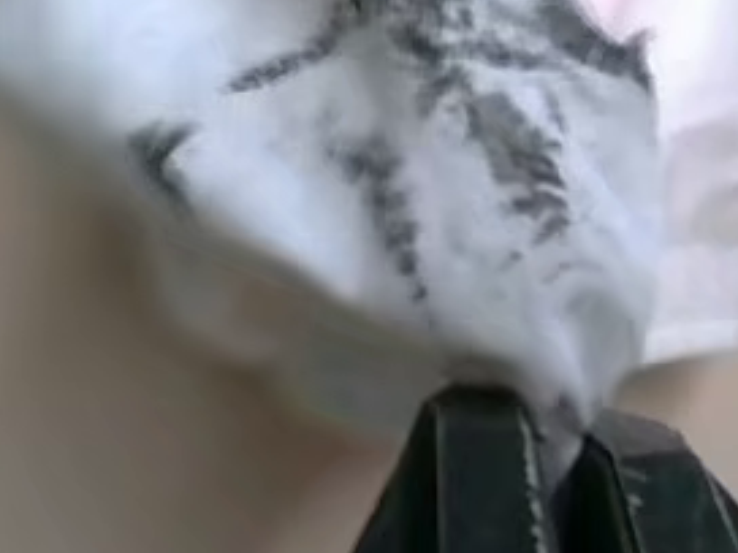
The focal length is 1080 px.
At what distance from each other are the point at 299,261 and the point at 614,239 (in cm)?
2.6

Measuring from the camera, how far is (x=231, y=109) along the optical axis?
9.9 centimetres

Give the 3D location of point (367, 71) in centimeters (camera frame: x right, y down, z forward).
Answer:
(0.0, -1.7, 9.2)

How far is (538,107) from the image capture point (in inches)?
3.47

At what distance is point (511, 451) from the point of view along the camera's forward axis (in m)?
0.073

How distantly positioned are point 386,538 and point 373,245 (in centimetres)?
2.6

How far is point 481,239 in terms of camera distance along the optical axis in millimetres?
83

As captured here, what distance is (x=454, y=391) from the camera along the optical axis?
0.259ft

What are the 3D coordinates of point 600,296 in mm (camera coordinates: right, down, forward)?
(18, 2, 83)

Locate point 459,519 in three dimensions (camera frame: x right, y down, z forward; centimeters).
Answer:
(0.6, 1.6, 6.8)

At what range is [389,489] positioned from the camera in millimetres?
74

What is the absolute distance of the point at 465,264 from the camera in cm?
8.3

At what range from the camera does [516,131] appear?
8.7cm

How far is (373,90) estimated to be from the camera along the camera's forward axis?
9.1 centimetres
